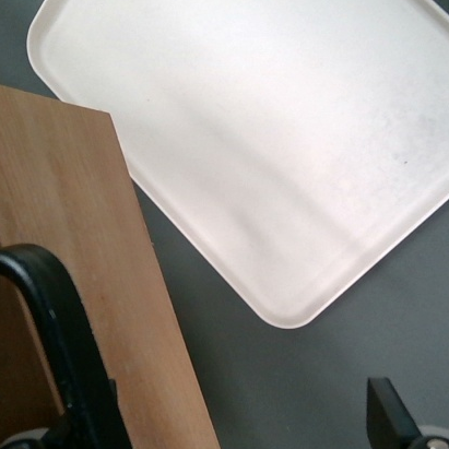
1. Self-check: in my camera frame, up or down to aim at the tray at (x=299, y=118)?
Up.
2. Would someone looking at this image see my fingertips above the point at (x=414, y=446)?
Yes.
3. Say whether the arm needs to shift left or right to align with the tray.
Right.
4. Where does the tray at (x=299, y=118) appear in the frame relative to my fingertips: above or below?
Above.
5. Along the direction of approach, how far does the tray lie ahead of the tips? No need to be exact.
21 centimeters.
